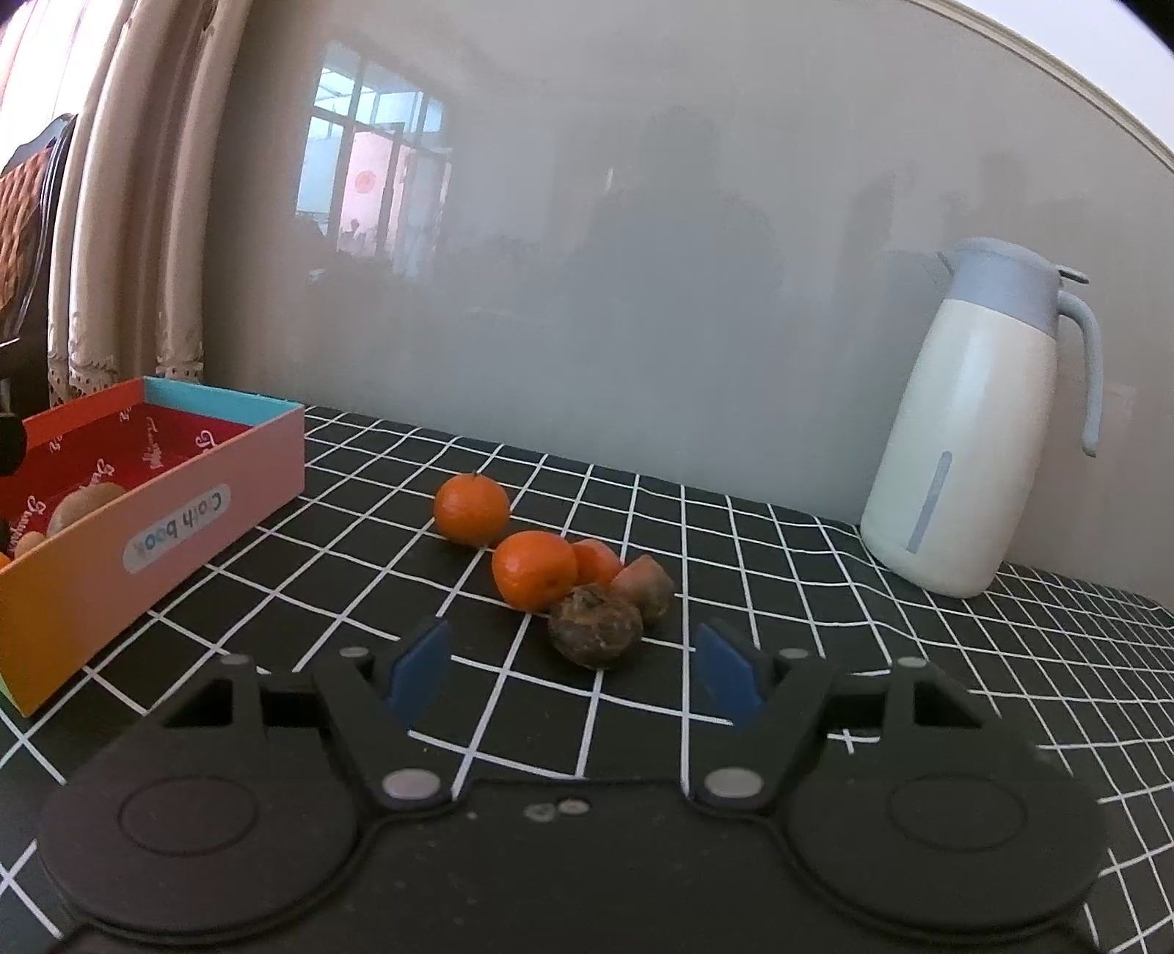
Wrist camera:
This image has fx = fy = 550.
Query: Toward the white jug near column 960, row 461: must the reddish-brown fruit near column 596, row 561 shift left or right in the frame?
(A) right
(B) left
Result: A
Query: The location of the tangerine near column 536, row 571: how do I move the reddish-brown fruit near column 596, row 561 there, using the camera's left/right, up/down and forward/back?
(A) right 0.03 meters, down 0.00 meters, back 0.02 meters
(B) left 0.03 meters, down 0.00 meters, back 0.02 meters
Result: B
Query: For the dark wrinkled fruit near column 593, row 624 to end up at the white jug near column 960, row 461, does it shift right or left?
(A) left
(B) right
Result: B
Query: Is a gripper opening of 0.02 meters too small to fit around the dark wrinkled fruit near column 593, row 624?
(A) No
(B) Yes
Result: B
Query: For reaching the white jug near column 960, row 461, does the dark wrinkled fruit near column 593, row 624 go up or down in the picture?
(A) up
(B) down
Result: A
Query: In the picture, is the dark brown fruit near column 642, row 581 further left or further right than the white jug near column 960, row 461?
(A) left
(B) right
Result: A
